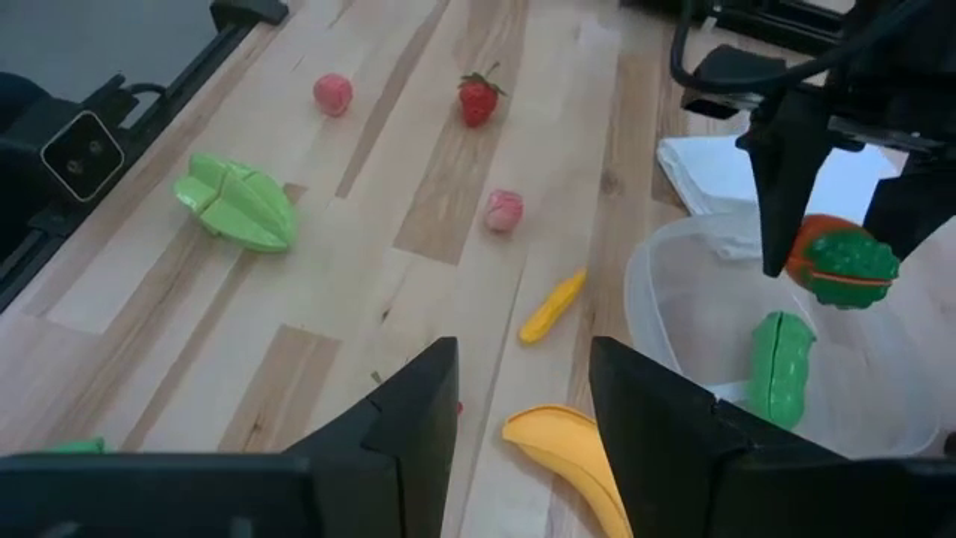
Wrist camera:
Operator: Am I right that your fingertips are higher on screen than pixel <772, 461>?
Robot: yes
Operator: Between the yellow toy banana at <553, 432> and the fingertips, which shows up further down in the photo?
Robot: the yellow toy banana at <553, 432>
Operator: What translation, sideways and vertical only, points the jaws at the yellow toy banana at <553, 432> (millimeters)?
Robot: right: 29, down: 113
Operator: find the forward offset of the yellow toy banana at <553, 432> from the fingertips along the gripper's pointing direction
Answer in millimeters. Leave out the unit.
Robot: 115
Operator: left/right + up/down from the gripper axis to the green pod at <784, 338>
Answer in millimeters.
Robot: right: 185, down: 90
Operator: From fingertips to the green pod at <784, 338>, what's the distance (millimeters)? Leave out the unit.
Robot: 272
